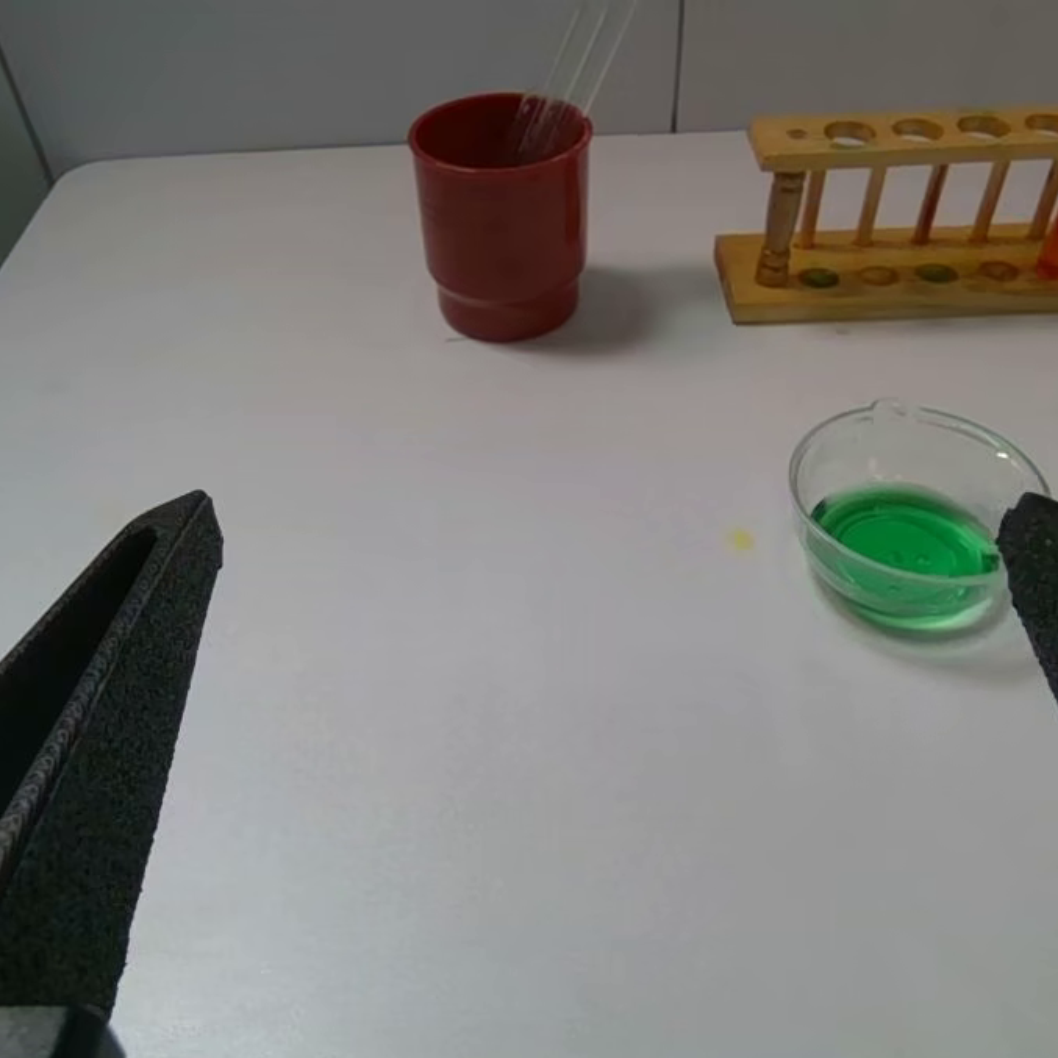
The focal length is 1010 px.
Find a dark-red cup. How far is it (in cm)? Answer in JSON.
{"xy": [499, 208], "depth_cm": 43.3}
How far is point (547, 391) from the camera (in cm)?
46.2
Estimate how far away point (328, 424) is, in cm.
45.1
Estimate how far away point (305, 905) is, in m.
0.30
